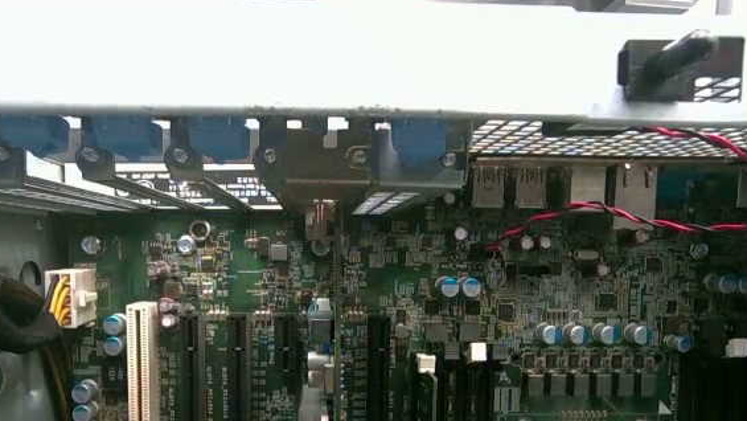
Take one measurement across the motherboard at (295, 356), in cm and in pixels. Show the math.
True size ≈ 27.4 cm
Edges: (73, 354), (678, 361)
Size in the image = √((678 − 73)² + (361 − 354)²) = 605 px
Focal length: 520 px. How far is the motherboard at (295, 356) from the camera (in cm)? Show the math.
Depth = focal length × true size / size in the image = 520 × 27.4 / 605 = 23.6 cm
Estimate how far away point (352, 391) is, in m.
0.233
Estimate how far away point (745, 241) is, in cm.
23.4
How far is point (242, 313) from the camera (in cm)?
23.0
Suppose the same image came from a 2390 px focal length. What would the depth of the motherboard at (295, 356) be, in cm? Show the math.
Depth = focal length × true size / size in the image = 2390 × 27.4 / 605 = 108.2 cm
